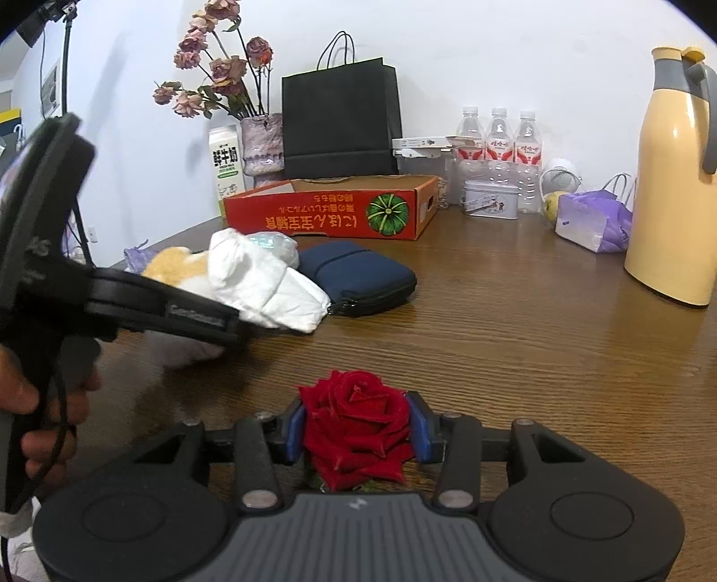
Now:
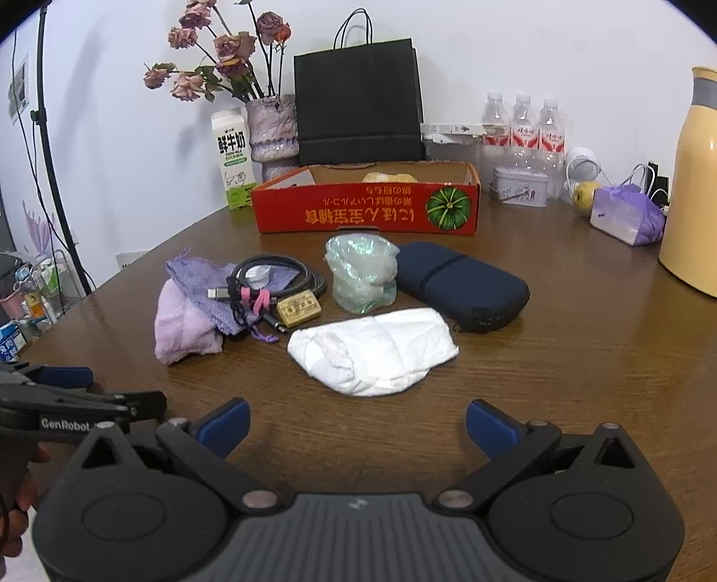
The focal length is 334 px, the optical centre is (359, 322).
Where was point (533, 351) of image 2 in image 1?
[399, 335]
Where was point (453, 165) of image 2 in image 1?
[419, 178]
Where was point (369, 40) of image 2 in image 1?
[349, 61]
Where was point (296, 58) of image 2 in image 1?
[283, 79]
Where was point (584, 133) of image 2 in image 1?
[567, 146]
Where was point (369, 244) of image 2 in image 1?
[269, 238]
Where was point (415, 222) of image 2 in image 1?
[358, 228]
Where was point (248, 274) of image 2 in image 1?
hidden
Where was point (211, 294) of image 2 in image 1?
hidden
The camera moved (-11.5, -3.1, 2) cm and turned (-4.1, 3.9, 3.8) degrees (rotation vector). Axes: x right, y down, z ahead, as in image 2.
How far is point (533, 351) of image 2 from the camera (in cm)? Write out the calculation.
Match in image 1: (399, 335)
Lens distortion: too large to triangulate
Depth by eye ≈ 22.1 cm
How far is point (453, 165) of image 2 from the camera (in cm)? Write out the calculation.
Match in image 1: (419, 178)
Lens distortion: too large to triangulate
Depth by eye ≈ 55.6 cm
